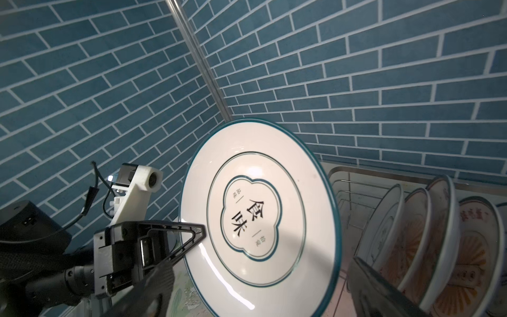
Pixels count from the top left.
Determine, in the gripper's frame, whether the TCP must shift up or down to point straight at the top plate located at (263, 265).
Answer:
Down
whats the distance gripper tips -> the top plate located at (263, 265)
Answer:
Roughly 90 millimeters
